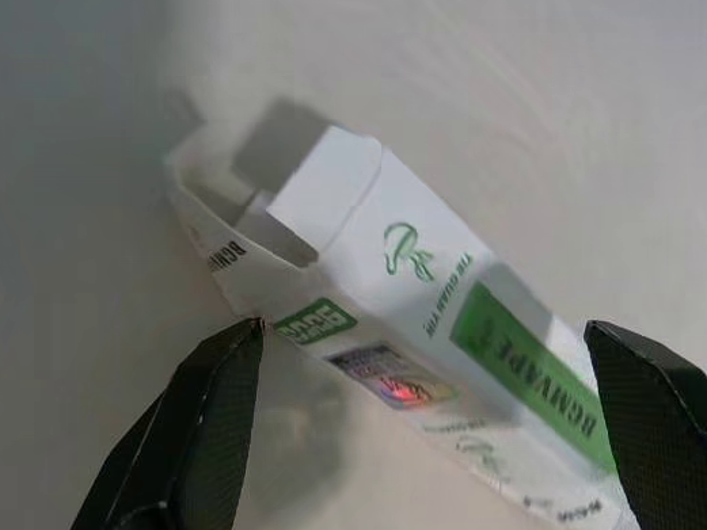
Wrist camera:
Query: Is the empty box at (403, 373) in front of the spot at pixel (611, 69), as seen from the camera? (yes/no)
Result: yes
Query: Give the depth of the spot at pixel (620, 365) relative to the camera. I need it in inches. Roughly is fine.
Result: about 4 in
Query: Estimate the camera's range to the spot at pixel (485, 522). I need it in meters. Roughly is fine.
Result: about 0.14 m
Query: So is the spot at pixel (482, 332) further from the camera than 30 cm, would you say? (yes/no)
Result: no
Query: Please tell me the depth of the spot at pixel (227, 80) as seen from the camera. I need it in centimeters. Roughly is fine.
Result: about 12 cm
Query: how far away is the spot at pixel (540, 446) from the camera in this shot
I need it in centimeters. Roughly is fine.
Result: about 12 cm
